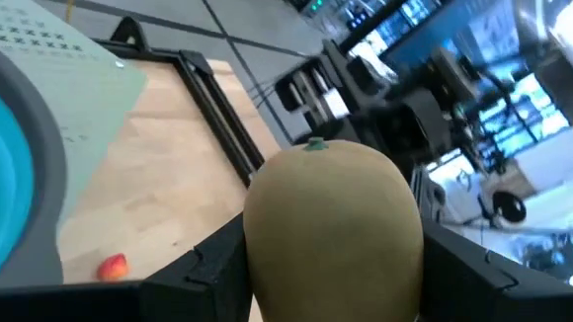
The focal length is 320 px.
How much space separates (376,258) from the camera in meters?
0.07

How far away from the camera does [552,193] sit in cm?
413.2

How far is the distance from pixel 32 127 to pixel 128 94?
175mm

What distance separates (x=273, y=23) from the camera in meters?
3.87

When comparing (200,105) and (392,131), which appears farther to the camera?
(200,105)

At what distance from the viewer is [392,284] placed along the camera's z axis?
7.2cm

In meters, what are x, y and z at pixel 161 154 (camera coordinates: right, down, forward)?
(-0.201, -0.010, 0.524)

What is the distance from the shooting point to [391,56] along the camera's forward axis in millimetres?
881

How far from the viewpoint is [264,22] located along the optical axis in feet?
12.07

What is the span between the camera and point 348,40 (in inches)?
43.79

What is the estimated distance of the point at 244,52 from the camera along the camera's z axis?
9.595ft

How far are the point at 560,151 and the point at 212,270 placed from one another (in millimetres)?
5392

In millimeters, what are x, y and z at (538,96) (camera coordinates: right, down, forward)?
(3336, -856, 4054)

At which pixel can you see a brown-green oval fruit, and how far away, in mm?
(333, 230), 70 mm

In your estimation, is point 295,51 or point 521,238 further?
point 521,238

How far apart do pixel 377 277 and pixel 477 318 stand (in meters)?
0.02

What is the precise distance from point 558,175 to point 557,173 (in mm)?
29

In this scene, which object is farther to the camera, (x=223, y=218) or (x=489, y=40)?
(x=489, y=40)
